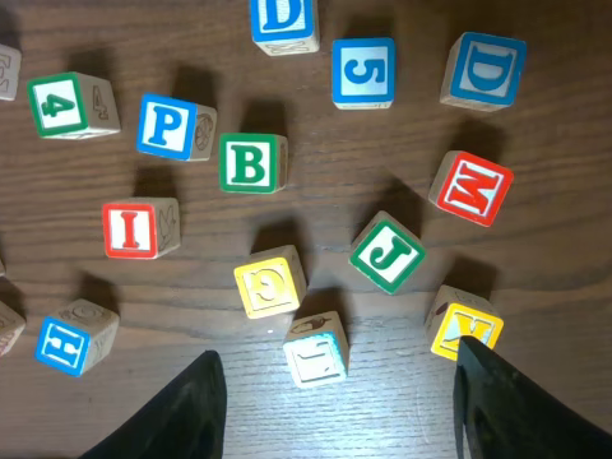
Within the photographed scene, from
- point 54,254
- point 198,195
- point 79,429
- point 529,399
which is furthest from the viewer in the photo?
point 79,429

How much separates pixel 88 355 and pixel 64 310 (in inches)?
1.27

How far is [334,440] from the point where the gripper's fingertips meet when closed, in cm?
20.4

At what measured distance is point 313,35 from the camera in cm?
19.9

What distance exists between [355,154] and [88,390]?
0.788 feet

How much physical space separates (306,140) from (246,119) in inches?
1.46

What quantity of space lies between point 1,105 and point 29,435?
0.747 feet

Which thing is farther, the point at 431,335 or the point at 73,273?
the point at 73,273

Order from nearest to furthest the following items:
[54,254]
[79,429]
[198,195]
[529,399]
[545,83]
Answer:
1. [529,399]
2. [545,83]
3. [198,195]
4. [54,254]
5. [79,429]

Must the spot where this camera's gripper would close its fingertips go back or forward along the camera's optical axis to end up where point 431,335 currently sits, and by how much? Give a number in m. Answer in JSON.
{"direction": "forward", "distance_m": 0.129}

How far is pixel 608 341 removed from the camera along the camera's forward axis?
23.2 centimetres

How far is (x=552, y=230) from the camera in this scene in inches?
8.90

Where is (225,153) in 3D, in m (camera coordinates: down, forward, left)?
(-0.039, 0.216, 0.041)

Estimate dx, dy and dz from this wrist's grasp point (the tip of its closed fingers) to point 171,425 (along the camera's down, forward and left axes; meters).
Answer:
(-0.003, -0.027, 0.027)

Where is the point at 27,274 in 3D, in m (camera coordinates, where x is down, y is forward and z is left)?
(0.030, 0.281, 0.183)

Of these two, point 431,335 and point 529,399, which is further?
point 431,335

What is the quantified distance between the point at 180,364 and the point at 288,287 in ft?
0.351

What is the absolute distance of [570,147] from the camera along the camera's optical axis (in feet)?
0.712

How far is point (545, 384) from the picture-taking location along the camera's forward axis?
0.796ft

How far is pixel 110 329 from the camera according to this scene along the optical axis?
0.268 metres

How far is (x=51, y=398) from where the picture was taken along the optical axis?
29.6 centimetres

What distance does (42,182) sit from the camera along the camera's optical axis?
0.267m

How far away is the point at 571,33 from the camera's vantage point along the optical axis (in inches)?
8.16

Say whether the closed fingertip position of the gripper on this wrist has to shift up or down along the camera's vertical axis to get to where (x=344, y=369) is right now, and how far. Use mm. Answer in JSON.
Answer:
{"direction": "down", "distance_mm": 43}

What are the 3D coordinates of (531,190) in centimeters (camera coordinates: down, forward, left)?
(-2.2, 22.4, -12.6)

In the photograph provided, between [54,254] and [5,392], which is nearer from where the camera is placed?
[54,254]

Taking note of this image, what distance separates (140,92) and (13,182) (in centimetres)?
10.4
